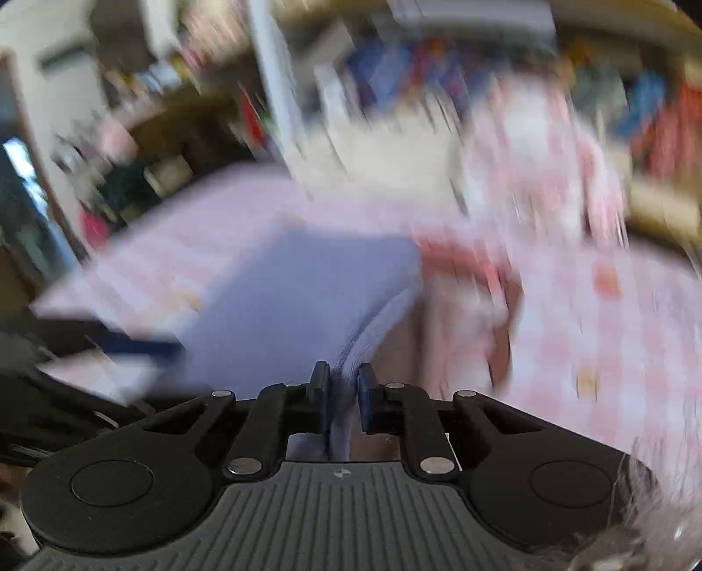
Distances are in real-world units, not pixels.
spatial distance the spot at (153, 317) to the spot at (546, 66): 63 cm
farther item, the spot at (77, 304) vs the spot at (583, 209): the spot at (77, 304)
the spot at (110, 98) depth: 170 cm
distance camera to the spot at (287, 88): 53 cm
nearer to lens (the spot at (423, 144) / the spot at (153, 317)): the spot at (153, 317)
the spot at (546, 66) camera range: 31 cm
